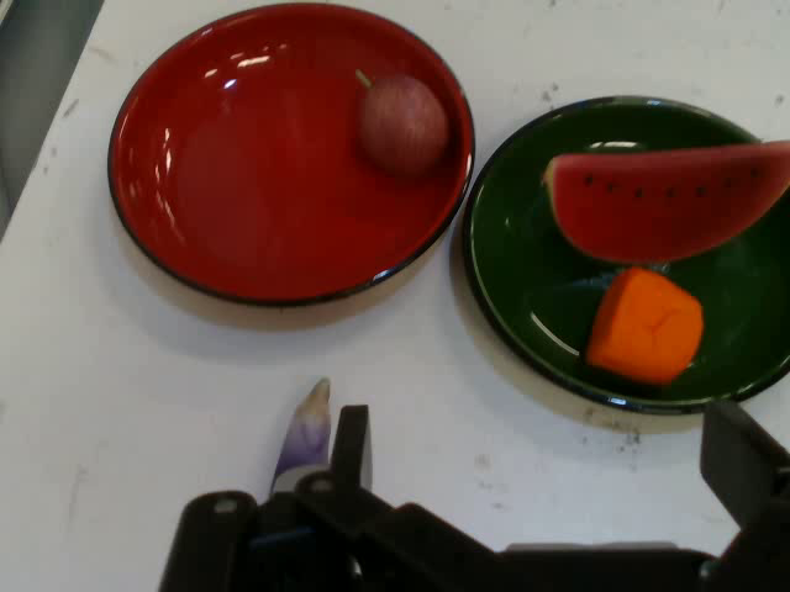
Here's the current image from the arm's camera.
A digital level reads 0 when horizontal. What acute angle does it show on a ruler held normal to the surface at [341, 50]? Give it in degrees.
49
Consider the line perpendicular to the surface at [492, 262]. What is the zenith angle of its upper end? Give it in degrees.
50
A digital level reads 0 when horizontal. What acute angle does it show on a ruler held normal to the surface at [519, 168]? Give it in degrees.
33
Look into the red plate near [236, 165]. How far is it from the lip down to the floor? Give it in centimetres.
4.0
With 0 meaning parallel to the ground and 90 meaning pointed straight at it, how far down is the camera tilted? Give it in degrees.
64
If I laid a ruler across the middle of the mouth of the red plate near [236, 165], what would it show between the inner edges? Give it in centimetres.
22.9
